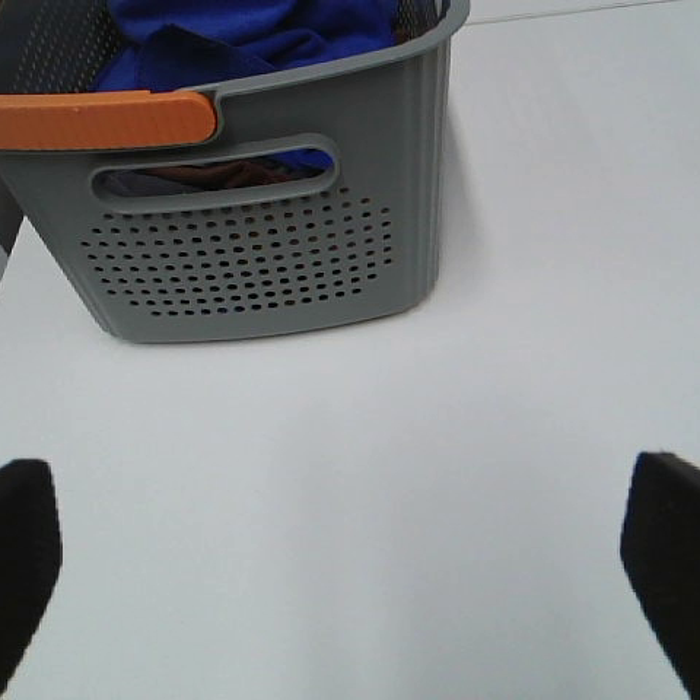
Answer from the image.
Expressed in the hand's own frame, the displacement to the blue towel at (184, 43) is 0.094 m left, 0.073 m up and 0.393 m forward.
Distance from the fingertips to the basket at (336, 247): 0.291 m.
Along the camera's viewing axis, the orange handle at (134, 117) is 0.313 m out.
Laterally, the orange handle at (134, 117) lies away from the gripper tips by 0.086 m left.
To point right at the orange handle at (134, 117), the image-frame shift for the gripper is up.
